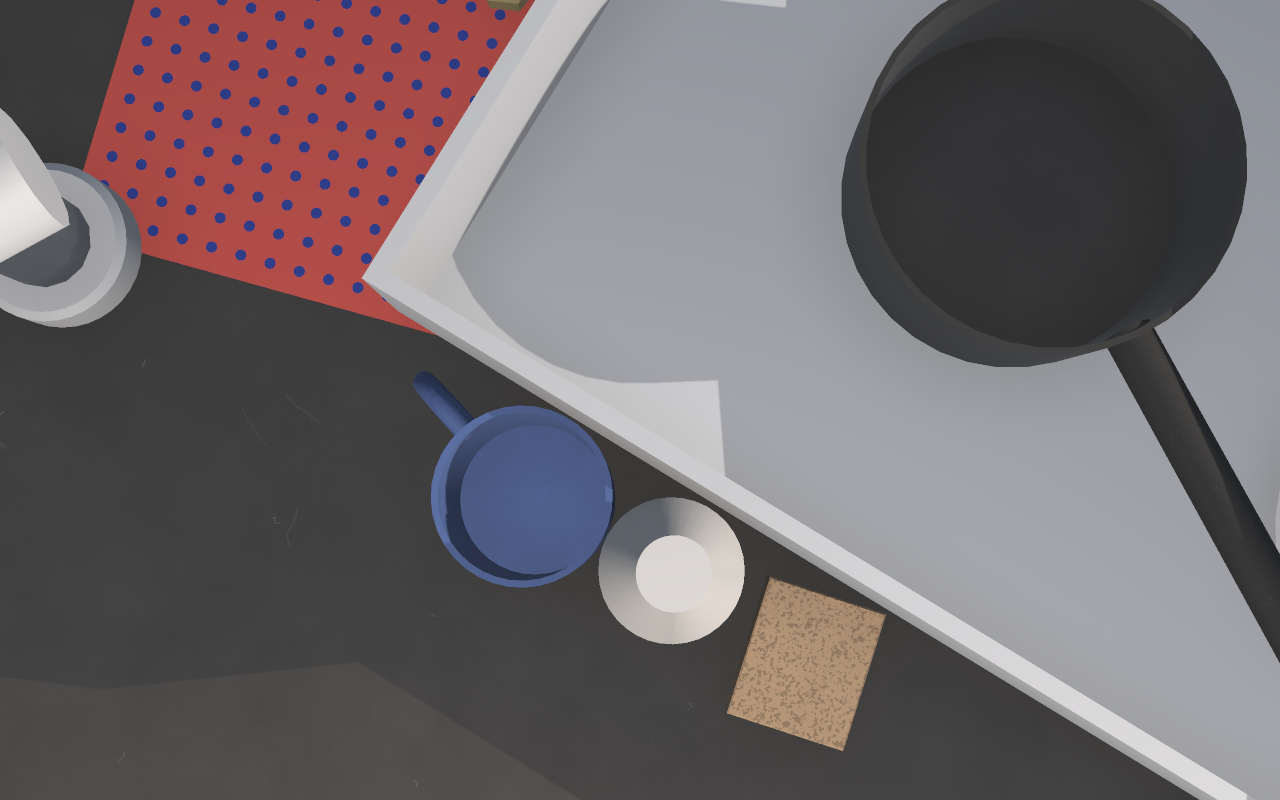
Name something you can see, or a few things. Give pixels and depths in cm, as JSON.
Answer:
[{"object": "box", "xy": [805, 663], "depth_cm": 86.8}, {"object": "mug", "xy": [517, 490], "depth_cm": 89.2}]

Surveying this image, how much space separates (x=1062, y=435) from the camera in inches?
35.18

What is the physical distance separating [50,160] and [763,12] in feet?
1.174

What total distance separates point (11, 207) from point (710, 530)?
311mm

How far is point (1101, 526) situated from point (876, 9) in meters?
0.275

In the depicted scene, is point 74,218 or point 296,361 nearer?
point 74,218

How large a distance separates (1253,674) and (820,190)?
1.025 ft

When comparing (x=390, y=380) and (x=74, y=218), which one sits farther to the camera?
(x=390, y=380)

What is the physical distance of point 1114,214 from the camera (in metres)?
0.897

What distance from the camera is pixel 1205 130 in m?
0.844

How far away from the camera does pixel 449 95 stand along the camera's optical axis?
0.907m

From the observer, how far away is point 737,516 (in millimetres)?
874

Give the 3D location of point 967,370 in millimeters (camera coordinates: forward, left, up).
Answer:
(896, -159, 14)

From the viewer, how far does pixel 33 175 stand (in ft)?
2.495

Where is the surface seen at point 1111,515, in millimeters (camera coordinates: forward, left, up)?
(891, -228, -56)

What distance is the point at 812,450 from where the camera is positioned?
89.3 centimetres

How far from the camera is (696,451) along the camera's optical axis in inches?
35.15
